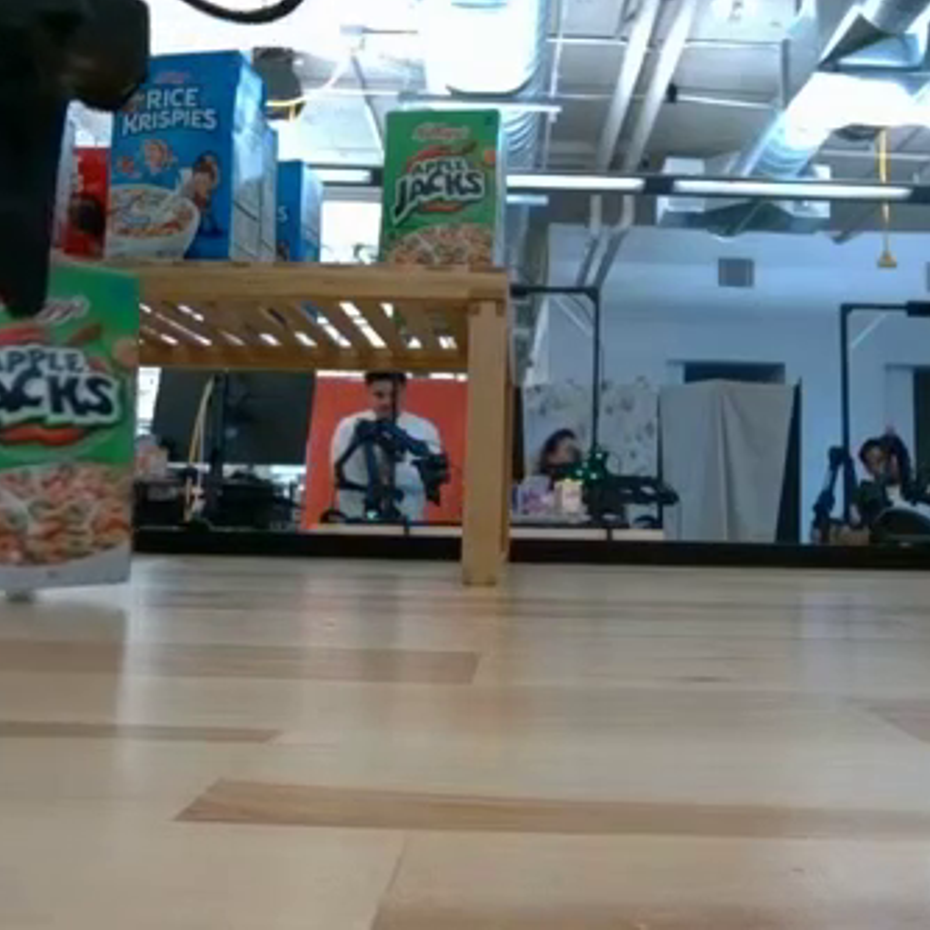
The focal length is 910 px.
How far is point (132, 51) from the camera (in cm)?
35.9
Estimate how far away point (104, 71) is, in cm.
37.1
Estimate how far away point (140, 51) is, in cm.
36.1
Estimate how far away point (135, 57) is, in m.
0.359
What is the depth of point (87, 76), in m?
0.374
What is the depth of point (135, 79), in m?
0.380
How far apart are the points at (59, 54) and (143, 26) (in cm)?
3.4
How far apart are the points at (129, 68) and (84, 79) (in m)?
0.022
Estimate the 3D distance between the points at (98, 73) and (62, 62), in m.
0.014
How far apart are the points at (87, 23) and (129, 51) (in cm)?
6.9
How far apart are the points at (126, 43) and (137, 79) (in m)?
0.021
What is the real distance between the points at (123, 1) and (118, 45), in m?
0.020
